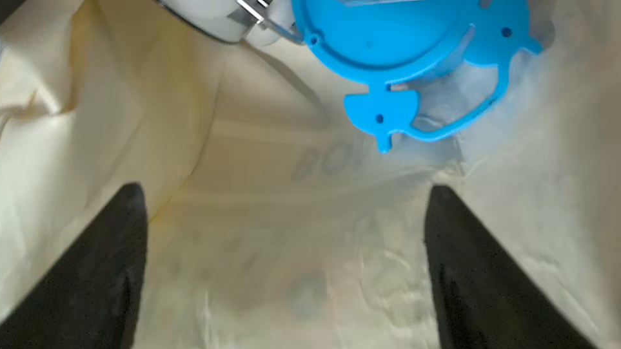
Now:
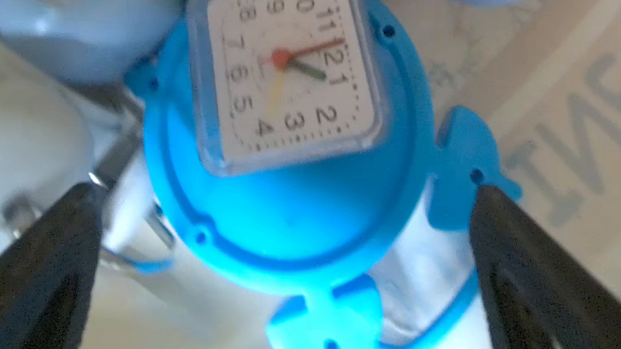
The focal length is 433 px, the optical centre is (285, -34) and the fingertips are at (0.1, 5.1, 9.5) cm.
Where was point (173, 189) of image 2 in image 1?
[303, 11]
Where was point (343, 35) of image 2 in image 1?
out of view
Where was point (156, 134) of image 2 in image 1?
out of view
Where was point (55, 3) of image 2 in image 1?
out of view
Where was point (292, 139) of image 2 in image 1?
out of view
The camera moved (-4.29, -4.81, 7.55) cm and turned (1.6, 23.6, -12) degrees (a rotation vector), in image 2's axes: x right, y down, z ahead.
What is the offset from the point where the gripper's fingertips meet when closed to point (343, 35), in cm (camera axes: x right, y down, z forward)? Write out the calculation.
In image 1: out of view, so can't triangulate
Estimated depth ≈ 14.2 cm
Right of the camera ≈ 1.9 cm
Down from the camera ≈ 2.1 cm
Offset = (right, down, depth) − fingertips = (1.9, 2.1, 14.2) − (0.1, 5.1, 9.5) = (1.8, -3.0, 4.7) cm
Between the fingers? no
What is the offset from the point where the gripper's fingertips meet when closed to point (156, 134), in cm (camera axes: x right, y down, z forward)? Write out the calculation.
In image 1: out of view, so can't triangulate
Estimated depth ≈ 16.1 cm
Right of the camera ≈ -4.8 cm
Down from the camera ≈ 5.9 cm
Offset = (right, down, depth) − fingertips = (-4.8, 5.9, 16.1) − (0.1, 5.1, 9.5) = (-4.9, 0.8, 6.6) cm
Between the fingers? no
